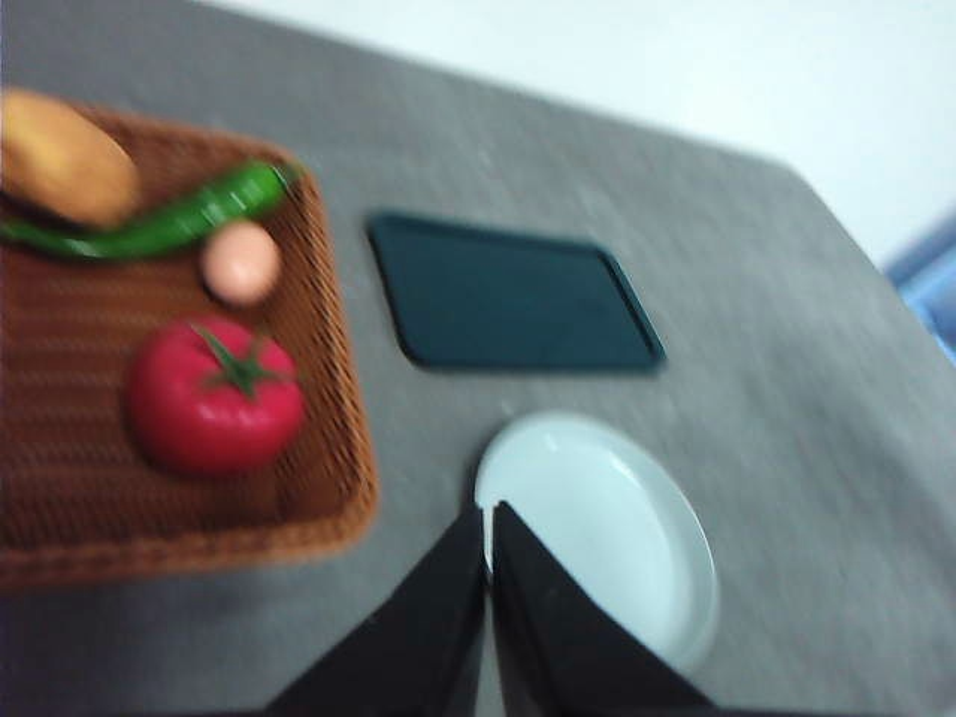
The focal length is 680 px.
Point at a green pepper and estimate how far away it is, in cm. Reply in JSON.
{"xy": [172, 223], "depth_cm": 41.2}
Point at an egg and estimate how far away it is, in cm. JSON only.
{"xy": [241, 262], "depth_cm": 40.8}
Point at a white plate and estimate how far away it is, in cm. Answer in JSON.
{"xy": [613, 529], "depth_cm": 48.0}
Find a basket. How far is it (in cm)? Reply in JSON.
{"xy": [336, 375], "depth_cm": 37.1}
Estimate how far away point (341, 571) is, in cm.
37.3
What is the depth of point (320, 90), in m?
0.64
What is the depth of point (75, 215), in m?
0.37
